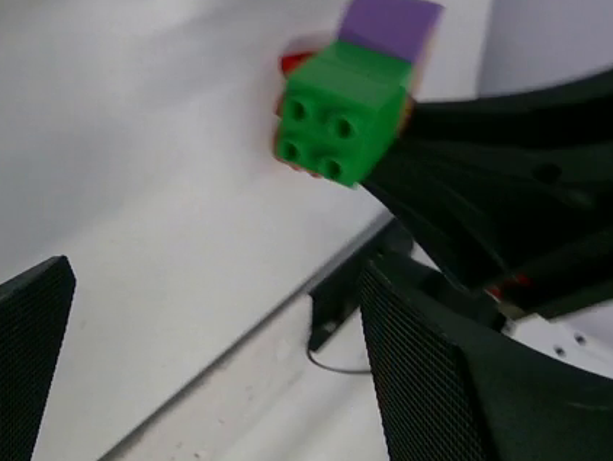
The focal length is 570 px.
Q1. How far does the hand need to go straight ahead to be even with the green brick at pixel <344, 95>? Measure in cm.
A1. about 5.7 cm

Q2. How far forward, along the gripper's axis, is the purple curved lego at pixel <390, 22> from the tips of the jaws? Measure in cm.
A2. about 9.5 cm

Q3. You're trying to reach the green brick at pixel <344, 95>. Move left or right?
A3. right

